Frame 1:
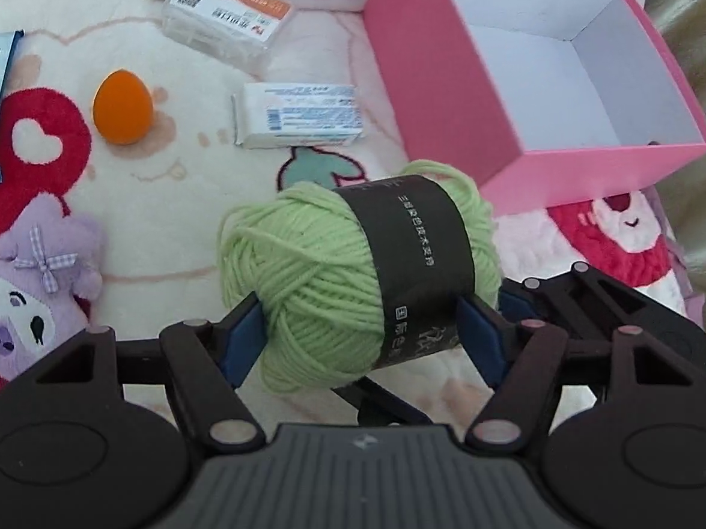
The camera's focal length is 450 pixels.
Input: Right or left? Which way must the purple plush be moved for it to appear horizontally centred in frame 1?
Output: right
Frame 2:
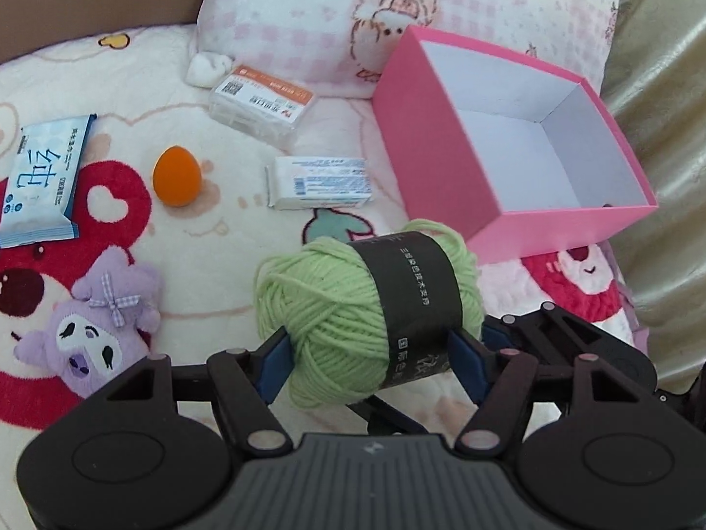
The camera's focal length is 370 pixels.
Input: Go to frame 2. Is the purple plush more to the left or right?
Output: left
